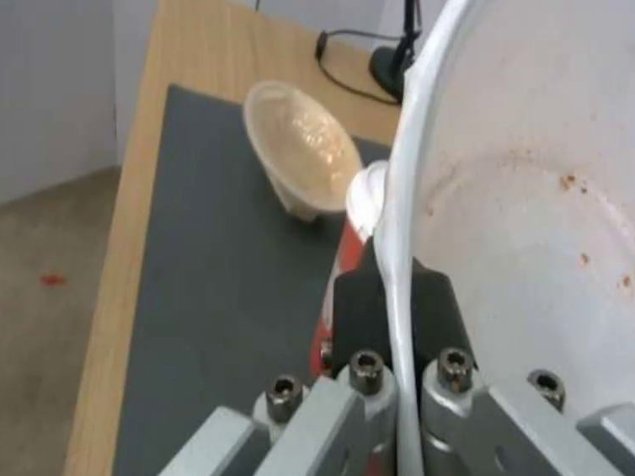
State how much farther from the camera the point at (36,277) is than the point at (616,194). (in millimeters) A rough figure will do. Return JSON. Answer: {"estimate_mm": 1022}
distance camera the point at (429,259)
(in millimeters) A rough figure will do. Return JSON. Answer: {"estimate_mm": 170}
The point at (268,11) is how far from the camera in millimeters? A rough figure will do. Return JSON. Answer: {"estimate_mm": 1290}
